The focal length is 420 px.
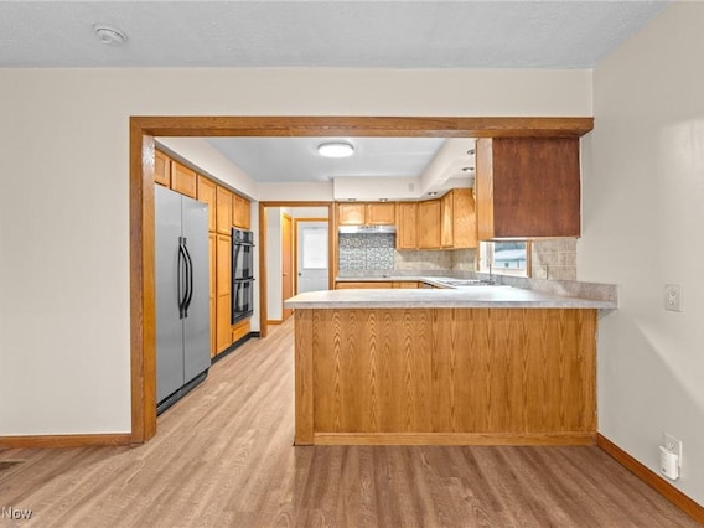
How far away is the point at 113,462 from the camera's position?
2.35 m

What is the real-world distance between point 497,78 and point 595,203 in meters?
0.97

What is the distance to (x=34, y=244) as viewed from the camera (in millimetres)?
2568

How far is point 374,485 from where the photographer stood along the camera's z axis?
6.81ft

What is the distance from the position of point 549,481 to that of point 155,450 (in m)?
2.21

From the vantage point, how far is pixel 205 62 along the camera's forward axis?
2482mm

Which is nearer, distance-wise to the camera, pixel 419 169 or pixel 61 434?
pixel 61 434

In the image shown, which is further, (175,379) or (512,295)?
(175,379)

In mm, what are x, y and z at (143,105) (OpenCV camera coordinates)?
(-1277, -969, 2583)

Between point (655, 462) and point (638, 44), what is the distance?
2108 millimetres

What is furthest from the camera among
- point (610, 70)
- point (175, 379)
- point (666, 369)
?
point (175, 379)

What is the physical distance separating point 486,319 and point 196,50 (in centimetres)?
229

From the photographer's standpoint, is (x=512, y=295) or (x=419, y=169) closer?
(x=512, y=295)

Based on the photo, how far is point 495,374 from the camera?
8.37 ft

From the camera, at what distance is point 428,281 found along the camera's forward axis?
17.7 ft

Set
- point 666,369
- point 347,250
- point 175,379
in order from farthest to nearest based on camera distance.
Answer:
1. point 347,250
2. point 175,379
3. point 666,369

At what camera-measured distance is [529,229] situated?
8.63ft

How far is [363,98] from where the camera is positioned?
2554mm

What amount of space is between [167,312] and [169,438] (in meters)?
0.93

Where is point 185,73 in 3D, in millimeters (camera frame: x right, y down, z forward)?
(-1013, -1159, 2562)

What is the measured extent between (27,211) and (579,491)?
3.42 metres

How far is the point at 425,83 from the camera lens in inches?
100

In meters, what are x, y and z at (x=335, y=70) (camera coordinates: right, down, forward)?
(-0.10, -1.18, 2.55)
